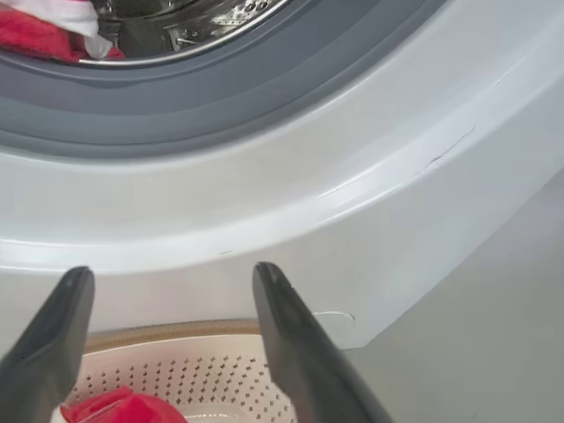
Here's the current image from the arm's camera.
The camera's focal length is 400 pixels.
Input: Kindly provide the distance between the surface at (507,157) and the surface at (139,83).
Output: 24.1 centimeters
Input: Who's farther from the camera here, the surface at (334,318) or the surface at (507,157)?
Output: the surface at (334,318)
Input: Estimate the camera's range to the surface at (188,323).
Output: 33.9 centimeters
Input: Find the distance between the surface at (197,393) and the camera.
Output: 38.6 centimeters
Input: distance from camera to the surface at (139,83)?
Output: 21.4 centimeters
